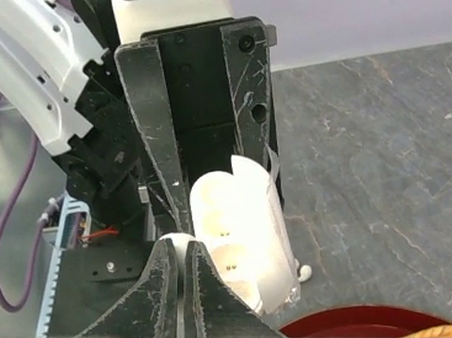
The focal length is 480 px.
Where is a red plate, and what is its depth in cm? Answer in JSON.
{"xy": [377, 322], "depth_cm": 44.7}
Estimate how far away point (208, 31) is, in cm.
23.0
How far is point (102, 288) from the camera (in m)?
0.537
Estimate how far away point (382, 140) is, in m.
0.602
